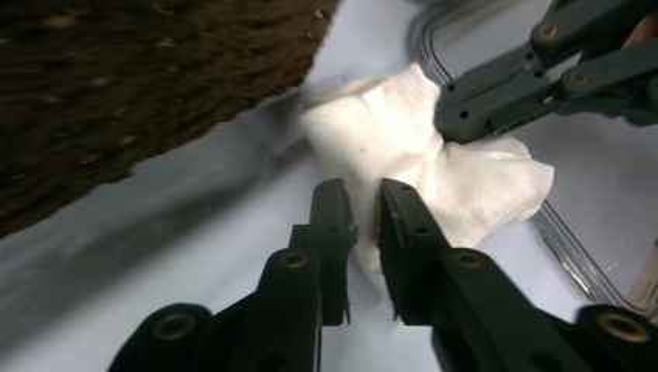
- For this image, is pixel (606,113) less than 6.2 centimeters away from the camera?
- no
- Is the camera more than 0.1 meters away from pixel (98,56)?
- no
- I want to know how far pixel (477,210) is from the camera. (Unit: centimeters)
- I'd estimate 9.6 centimeters.
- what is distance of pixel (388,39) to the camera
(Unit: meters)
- 0.173 meters or so.
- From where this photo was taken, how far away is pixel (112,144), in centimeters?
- It's about 9.3 centimeters away.
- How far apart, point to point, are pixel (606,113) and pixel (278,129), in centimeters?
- About 11.9 centimeters apart.
